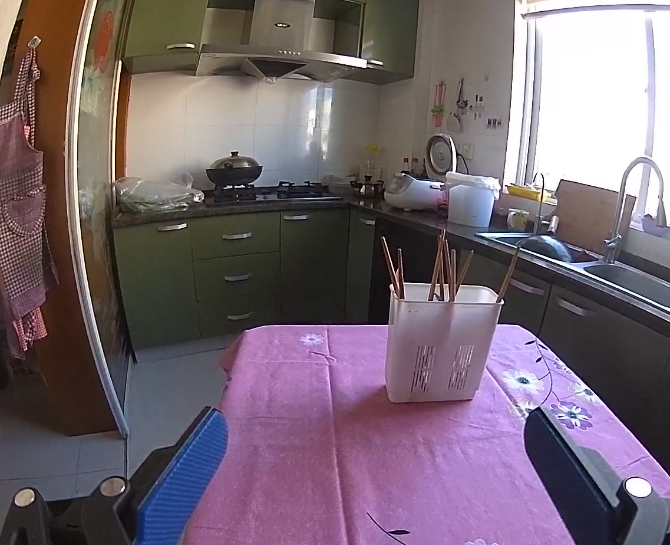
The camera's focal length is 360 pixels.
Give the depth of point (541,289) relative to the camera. 92.4 centimetres
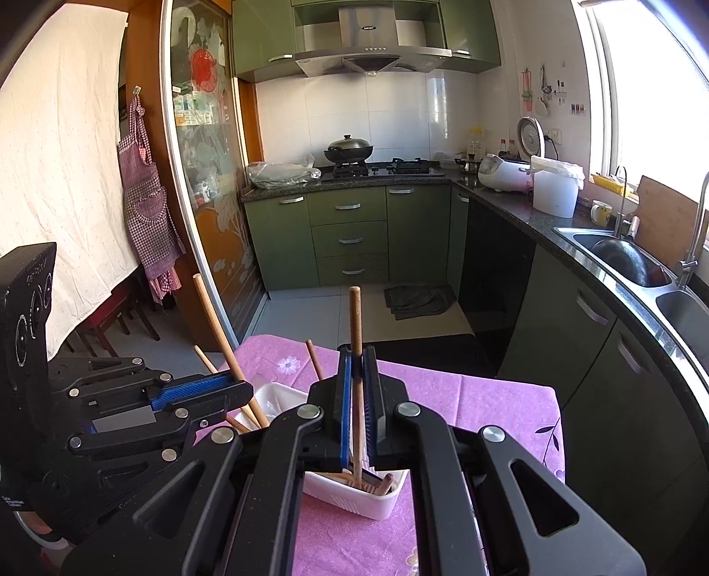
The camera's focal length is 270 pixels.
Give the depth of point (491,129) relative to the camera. 152.9 centimetres
